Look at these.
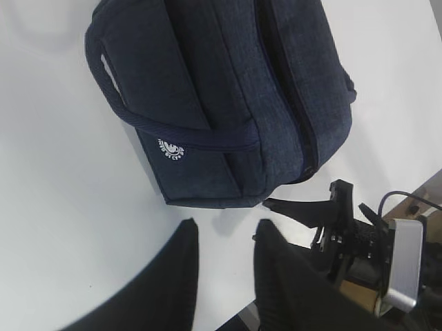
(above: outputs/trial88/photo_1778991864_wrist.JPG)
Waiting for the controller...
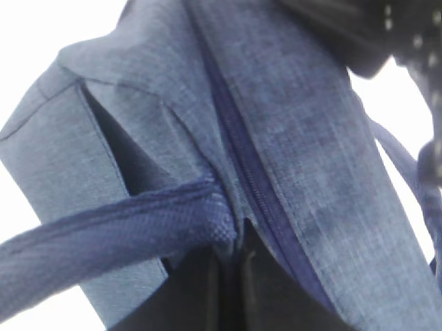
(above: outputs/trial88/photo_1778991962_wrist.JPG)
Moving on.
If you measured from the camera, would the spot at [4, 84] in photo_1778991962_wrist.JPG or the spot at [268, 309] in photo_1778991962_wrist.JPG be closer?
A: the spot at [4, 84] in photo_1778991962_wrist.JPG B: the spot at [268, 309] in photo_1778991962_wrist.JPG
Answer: B: the spot at [268, 309] in photo_1778991962_wrist.JPG
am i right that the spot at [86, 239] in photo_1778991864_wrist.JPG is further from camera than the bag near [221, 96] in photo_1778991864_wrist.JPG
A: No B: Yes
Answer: B: Yes
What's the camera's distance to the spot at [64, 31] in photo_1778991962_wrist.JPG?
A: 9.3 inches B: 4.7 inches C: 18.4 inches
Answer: A: 9.3 inches
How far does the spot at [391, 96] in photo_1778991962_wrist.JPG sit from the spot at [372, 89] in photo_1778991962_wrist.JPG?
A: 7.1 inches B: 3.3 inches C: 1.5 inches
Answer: C: 1.5 inches
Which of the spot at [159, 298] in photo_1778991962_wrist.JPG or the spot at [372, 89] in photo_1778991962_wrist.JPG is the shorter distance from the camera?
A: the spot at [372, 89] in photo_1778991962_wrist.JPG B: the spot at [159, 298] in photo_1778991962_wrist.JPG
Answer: B: the spot at [159, 298] in photo_1778991962_wrist.JPG
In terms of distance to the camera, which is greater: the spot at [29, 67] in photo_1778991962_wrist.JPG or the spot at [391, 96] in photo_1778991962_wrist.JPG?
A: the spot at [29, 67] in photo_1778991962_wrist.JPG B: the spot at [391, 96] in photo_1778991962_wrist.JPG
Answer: B: the spot at [391, 96] in photo_1778991962_wrist.JPG
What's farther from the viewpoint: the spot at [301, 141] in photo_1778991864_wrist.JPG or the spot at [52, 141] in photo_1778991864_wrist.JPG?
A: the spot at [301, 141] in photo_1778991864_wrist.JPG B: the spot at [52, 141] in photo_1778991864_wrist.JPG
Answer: B: the spot at [52, 141] in photo_1778991864_wrist.JPG
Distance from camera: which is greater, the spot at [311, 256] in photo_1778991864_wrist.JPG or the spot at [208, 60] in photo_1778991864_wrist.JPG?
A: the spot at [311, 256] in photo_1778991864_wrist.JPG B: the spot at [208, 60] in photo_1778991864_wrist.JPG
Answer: A: the spot at [311, 256] in photo_1778991864_wrist.JPG
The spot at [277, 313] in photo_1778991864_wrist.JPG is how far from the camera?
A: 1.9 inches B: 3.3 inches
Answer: B: 3.3 inches
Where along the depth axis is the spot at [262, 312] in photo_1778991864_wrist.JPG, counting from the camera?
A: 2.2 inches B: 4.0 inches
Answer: B: 4.0 inches
